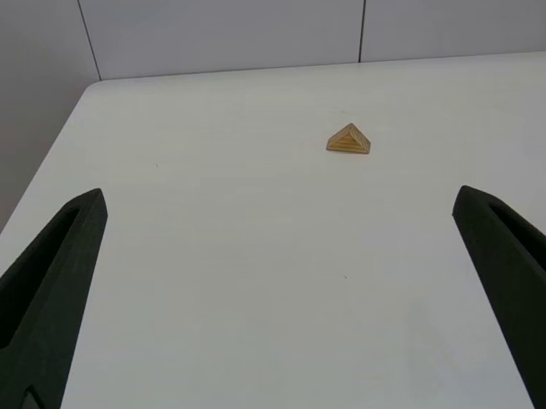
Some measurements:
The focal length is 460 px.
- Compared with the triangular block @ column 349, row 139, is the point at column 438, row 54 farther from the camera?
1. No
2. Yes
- 2
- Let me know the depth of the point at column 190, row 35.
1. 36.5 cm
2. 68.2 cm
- 2
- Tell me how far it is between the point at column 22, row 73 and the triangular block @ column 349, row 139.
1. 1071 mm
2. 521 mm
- 2
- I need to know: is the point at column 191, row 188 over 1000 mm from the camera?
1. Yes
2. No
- 2
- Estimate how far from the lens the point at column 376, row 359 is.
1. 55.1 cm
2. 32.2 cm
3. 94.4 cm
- 2
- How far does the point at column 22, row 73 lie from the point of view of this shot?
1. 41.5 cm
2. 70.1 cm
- 2
